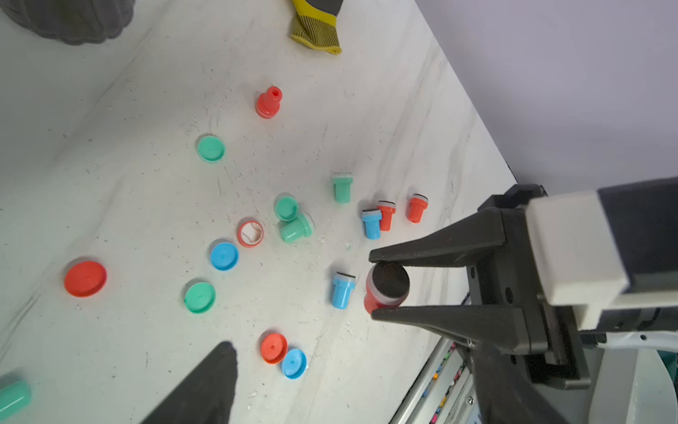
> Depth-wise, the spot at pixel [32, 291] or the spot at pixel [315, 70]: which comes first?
spot at pixel [32, 291]
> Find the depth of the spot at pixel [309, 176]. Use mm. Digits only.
391
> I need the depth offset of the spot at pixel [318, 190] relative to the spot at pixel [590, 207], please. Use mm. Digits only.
295
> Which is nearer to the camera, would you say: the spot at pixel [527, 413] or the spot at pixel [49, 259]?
spot at pixel [527, 413]
